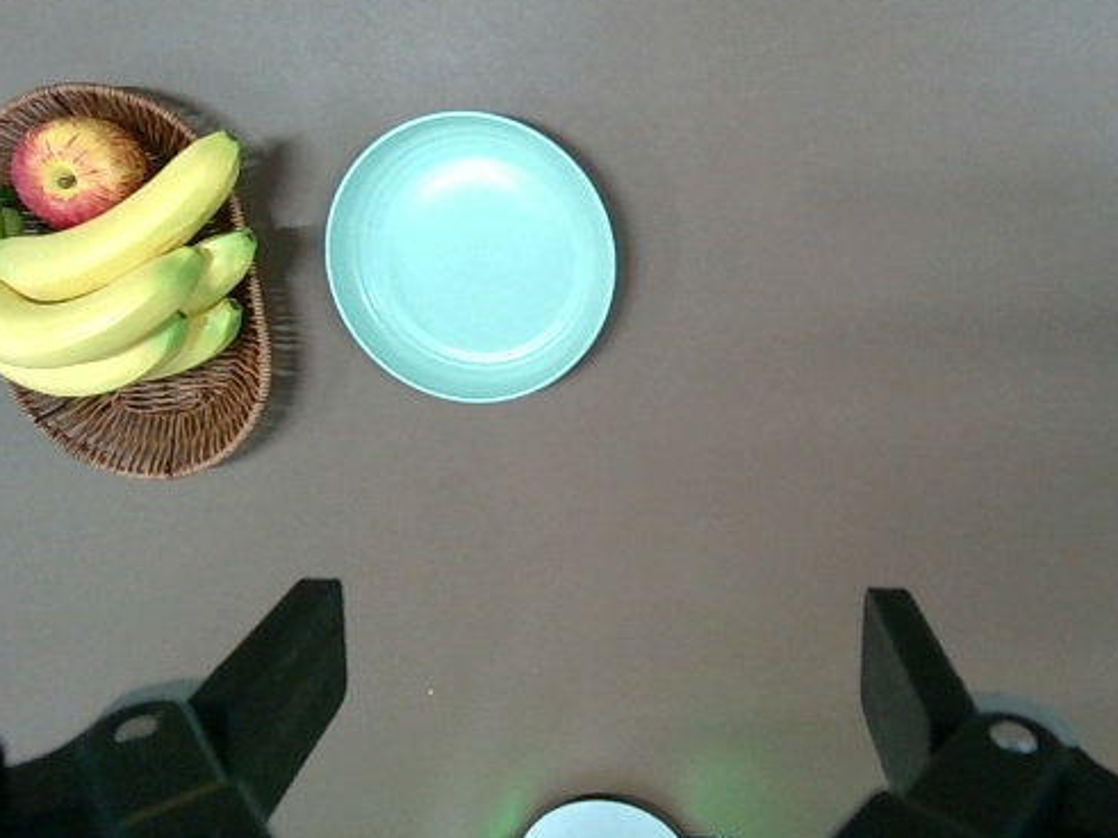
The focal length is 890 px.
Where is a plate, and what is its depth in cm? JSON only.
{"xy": [467, 235], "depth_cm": 61.1}
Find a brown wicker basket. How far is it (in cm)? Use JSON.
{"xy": [169, 429], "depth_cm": 65.1}
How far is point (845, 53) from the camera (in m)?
0.57
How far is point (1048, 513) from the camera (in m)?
0.63
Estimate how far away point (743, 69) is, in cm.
57.7
